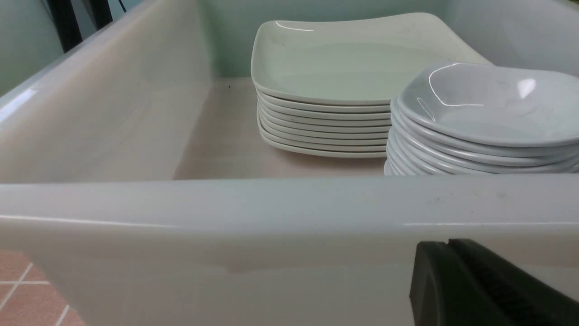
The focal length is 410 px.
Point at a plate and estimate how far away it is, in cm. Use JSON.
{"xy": [334, 62], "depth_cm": 50.3}
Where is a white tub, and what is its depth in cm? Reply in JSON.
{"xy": [270, 245], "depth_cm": 12.6}
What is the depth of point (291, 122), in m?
0.38
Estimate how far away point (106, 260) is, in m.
0.14
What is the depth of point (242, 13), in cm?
56.5
